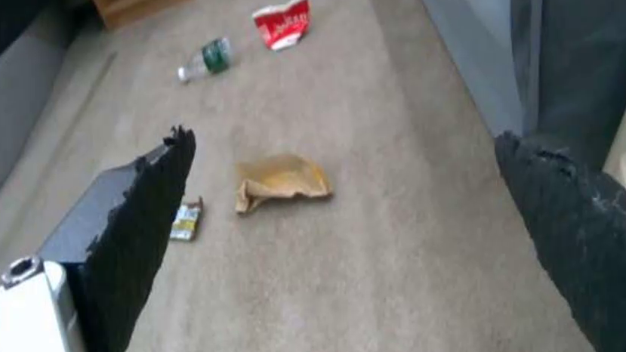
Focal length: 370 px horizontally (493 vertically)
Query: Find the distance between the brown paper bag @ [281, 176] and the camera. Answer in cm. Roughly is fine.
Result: roughly 67 centimetres
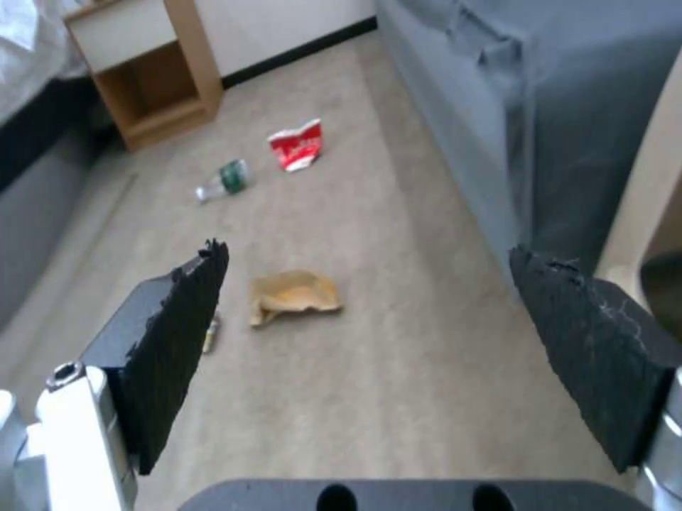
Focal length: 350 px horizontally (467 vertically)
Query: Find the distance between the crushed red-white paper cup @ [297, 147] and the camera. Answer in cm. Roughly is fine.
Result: roughly 104 centimetres
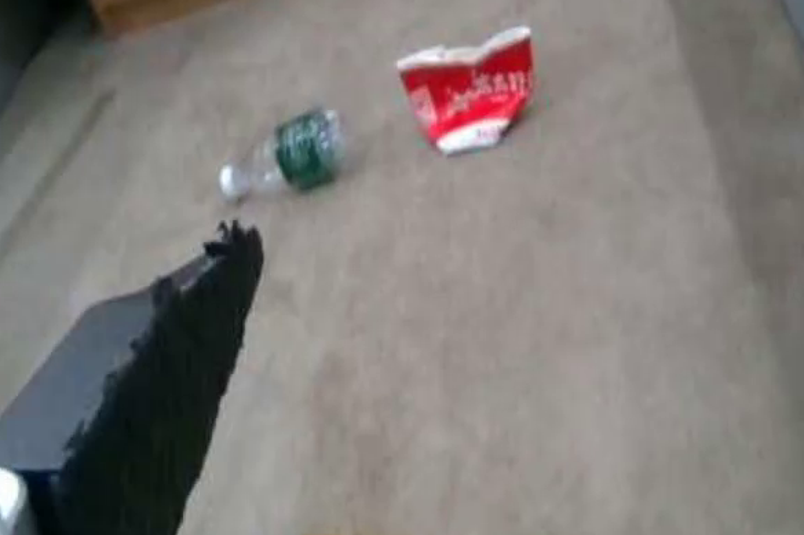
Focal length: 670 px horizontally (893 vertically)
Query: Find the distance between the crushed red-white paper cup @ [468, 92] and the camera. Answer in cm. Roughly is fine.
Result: roughly 79 centimetres
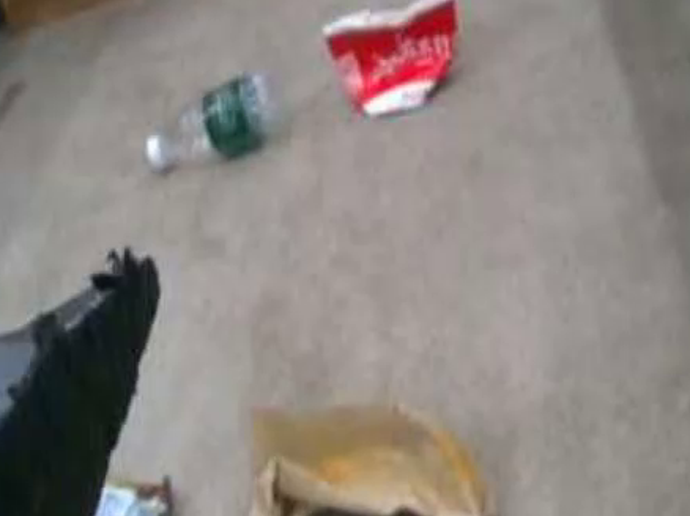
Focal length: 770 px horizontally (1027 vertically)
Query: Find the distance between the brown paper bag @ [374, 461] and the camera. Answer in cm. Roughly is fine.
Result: roughly 54 centimetres
